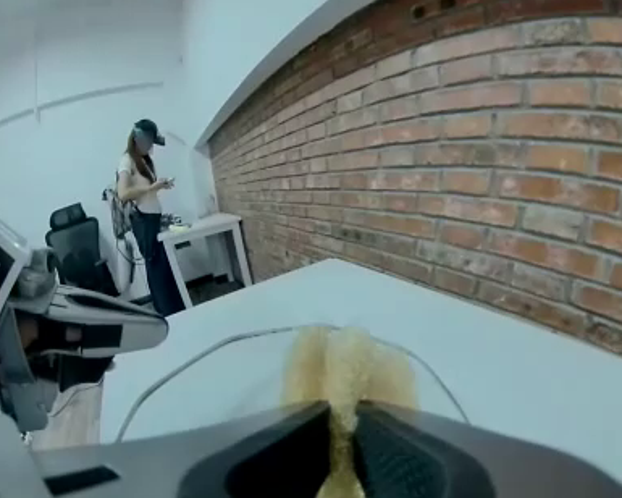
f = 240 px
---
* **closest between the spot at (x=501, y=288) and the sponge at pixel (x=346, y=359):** The sponge at pixel (x=346, y=359)
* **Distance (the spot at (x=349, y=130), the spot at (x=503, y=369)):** 71.2 cm
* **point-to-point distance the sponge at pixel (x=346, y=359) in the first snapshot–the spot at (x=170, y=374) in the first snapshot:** 34.5 cm
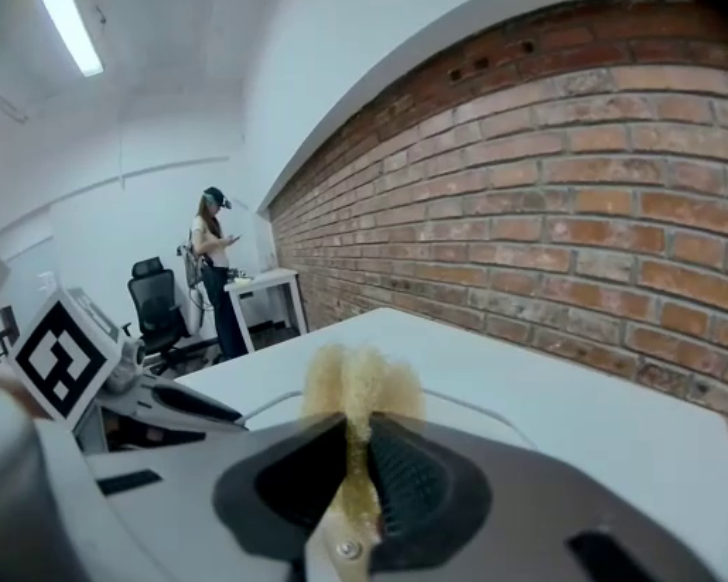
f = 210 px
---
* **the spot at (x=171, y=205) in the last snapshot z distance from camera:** 176.7 cm
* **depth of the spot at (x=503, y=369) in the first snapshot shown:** 23.7 cm
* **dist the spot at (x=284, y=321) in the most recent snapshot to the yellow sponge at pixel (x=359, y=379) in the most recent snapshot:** 257.7 cm
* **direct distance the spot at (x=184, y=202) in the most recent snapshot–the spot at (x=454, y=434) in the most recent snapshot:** 283.8 cm
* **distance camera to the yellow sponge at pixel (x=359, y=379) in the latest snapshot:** 11.0 cm
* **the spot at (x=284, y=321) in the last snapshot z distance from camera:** 248.2 cm
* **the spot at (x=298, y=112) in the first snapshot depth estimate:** 91.1 cm
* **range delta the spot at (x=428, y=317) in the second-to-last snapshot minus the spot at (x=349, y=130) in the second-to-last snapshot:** -32.9 cm
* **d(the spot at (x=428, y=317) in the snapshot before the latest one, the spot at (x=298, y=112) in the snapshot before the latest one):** 87.7 cm
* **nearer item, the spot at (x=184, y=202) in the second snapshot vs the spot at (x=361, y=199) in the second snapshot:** The spot at (x=361, y=199) in the second snapshot
